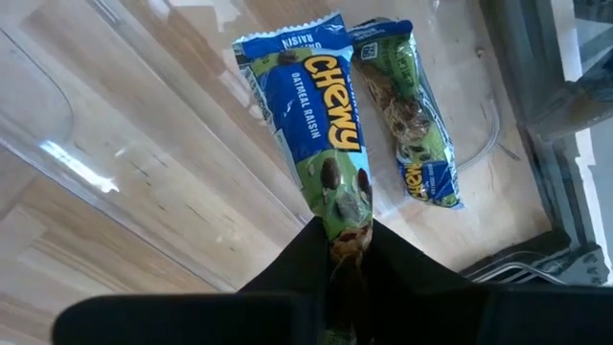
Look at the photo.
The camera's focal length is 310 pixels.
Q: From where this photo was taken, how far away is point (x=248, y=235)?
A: 22.1 cm
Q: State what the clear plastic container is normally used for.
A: It is normally used for holding and storing items.
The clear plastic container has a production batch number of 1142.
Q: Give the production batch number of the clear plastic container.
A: 1142
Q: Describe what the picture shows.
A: A dark gripper holds a wrapped Chewy oatmeal raisin bar near a second similar bar, with clear plastic containers on a wood-look surface.
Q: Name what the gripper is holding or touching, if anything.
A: A wrapped Chewy oatmeal raisin bar
